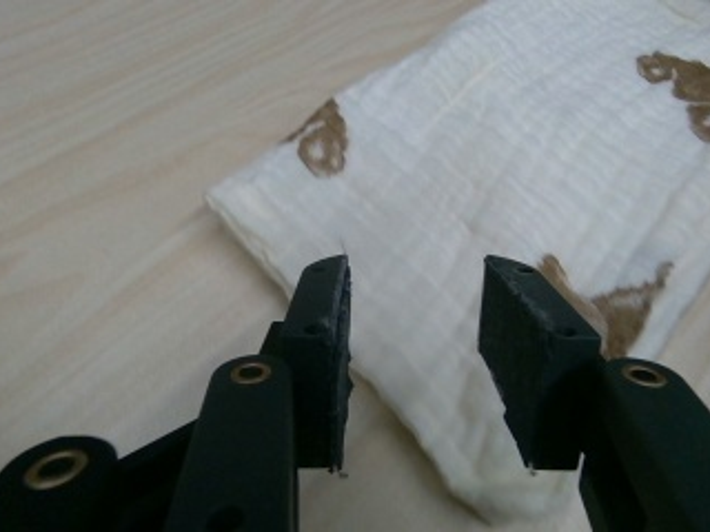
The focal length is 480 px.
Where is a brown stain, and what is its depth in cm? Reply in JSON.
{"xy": [320, 134], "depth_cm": 18.6}
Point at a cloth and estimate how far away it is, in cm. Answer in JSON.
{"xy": [506, 149], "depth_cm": 20.4}
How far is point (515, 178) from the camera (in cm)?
19.7
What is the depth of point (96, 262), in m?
0.16
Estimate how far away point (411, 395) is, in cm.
15.0
